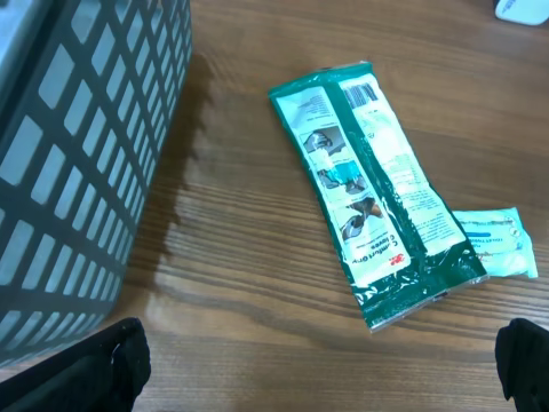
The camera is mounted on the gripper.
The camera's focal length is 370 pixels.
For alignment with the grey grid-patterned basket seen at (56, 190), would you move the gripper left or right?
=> Confirmed: left.
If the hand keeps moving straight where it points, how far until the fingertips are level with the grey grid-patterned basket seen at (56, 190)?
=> That'd be 10.4 centimeters.
